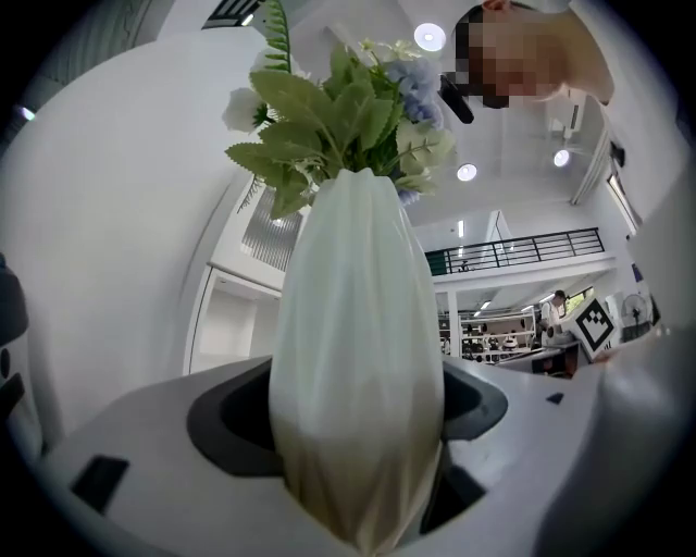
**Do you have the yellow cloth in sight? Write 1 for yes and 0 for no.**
0

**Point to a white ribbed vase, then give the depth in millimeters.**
<353, 359>, 71 millimeters

